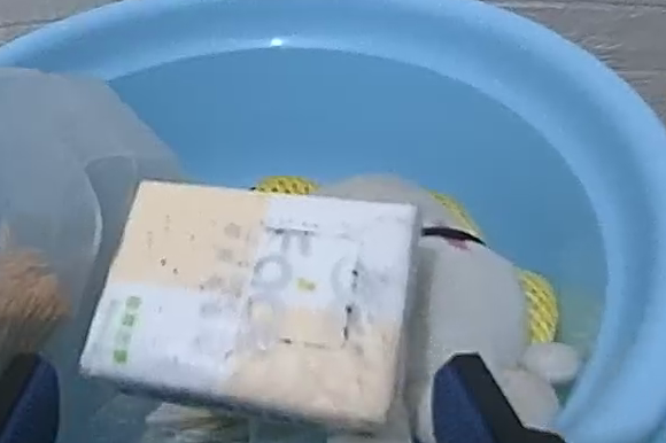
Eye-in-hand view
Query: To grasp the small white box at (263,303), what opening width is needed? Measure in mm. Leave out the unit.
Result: 60
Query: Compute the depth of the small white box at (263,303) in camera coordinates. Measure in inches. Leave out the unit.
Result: 5.3
